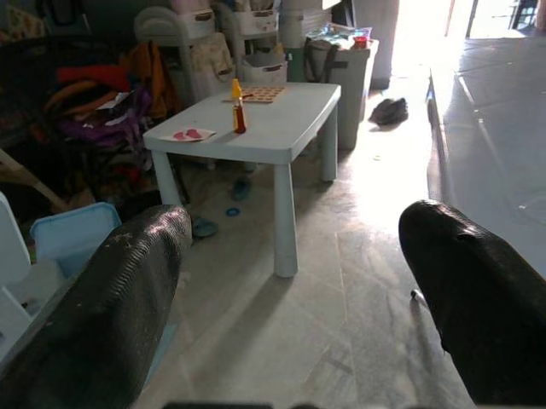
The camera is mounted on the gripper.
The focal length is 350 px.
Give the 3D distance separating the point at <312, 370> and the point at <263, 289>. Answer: Straight line: 0.307 m.
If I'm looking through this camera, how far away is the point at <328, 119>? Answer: The depth is 1.484 m.
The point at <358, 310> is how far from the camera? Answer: Maybe 1.037 m.
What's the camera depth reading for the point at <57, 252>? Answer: The point at <57, 252> sits about 0.902 m away.
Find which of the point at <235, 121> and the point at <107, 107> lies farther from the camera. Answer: The point at <107, 107> lies farther out.
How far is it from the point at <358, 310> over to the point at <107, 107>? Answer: 1.115 m or so.
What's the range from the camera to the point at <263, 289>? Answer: About 1.122 m.
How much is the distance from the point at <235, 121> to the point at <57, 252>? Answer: My estimate is 0.601 m.
